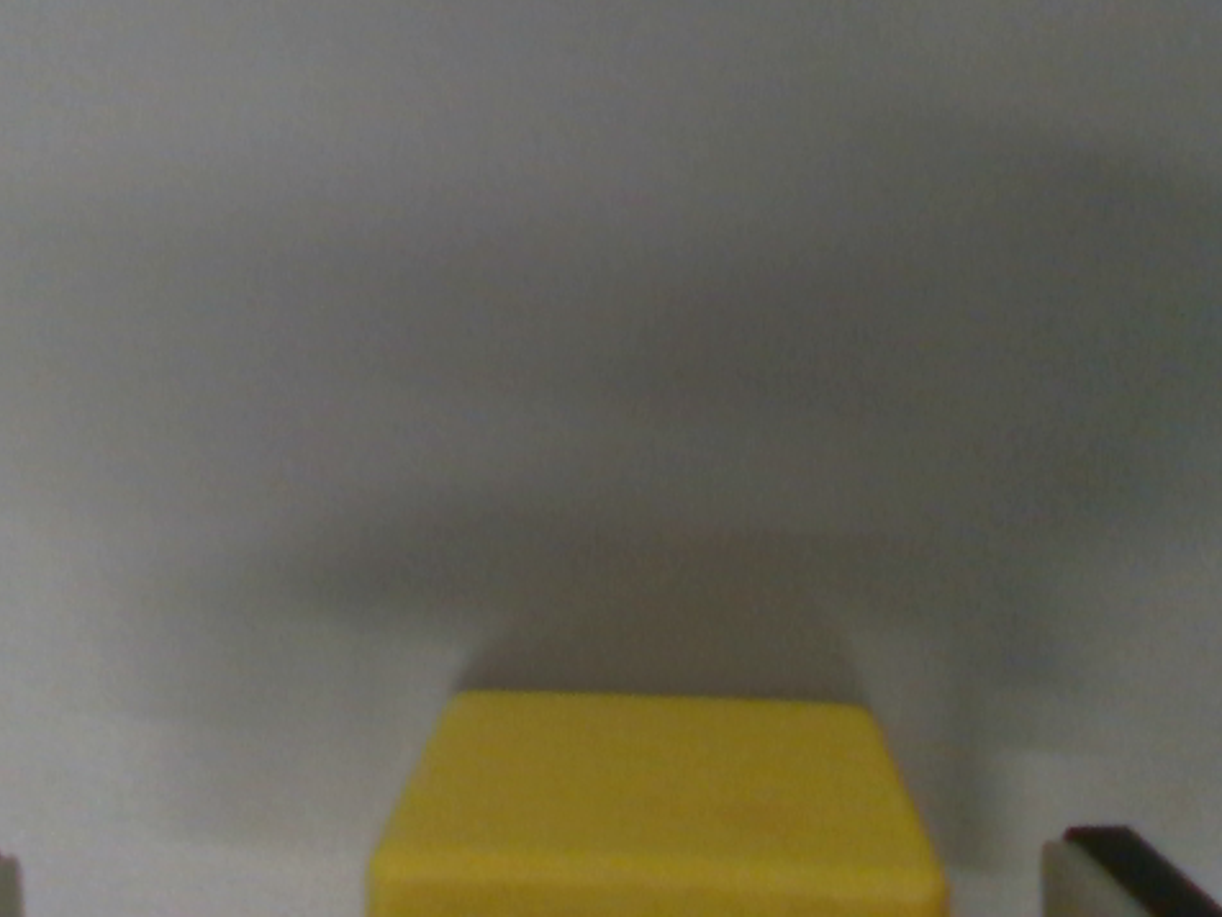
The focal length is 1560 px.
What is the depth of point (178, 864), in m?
0.168
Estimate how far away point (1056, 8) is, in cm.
15.8
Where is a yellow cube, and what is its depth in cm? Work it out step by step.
Location: (548, 802)
Opposite edges: (399, 803), (912, 803)
Apparent size = 912 - 399 = 513 px
Real size ≈ 4.5 cm
Distance = focal length × real size / apparent size = 1560 × 4.5 / 513 = 13.7 cm
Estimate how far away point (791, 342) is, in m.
0.161
